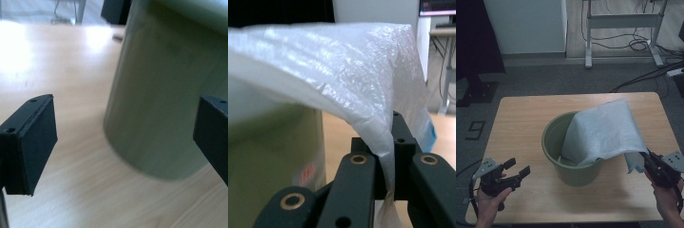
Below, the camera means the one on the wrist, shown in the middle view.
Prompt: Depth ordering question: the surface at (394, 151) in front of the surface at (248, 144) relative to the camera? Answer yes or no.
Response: yes

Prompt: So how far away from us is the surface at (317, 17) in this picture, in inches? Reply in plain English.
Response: 65 inches from the camera.

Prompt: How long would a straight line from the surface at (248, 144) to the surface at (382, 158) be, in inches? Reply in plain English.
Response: The distance is about 4 inches.

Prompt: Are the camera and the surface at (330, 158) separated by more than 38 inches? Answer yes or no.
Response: no

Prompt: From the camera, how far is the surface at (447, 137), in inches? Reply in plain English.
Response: 17 inches.

